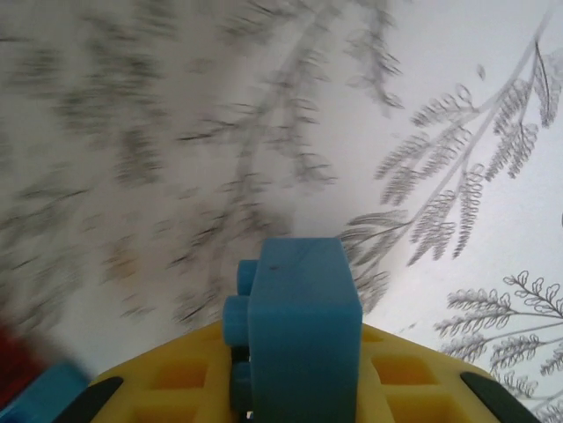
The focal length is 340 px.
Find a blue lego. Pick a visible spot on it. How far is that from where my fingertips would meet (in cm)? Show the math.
Where the fingertips would meet: pixel (291, 337), depth ≈ 9.4 cm
Blue lego: pixel (294, 312), depth ≈ 5.8 cm
Forward = object depth - fingertip depth = 5.8 - 9.4 = -3.6 cm
Right of the fingertips ≈ 0.0 cm
Down from the fingertips ≈ -1.7 cm
Total distance = √(forward² + right² + down²) = √((-3.6)² + 0.0² + (-1.7)²) = 4.0 cm
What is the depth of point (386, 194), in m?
0.103
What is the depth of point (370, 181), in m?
0.102
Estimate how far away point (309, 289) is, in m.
0.063
